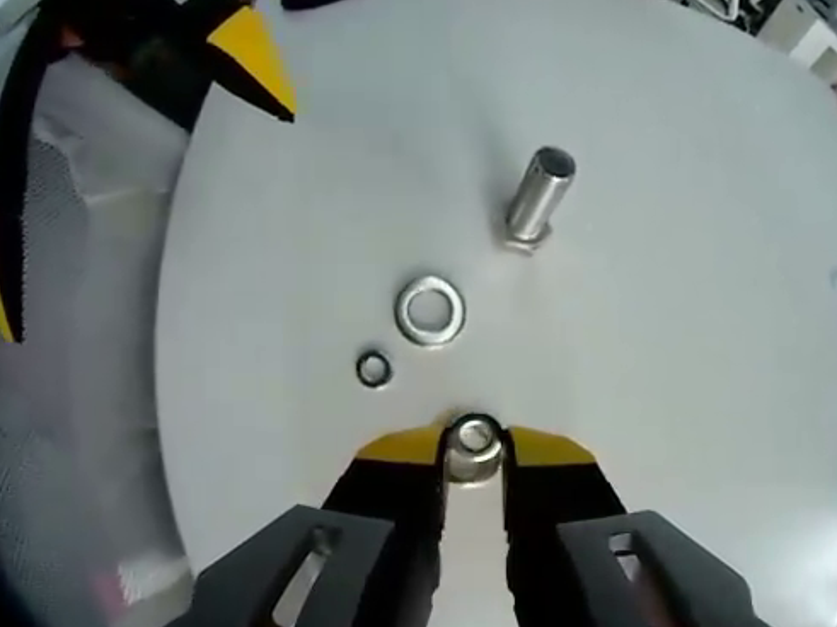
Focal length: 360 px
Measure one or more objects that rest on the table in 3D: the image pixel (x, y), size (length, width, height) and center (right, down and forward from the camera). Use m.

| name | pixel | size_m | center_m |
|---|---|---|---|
| silver metal bolt | [551, 171] | [0.020, 0.020, 0.065] | [0.053, -0.048, 0.156] |

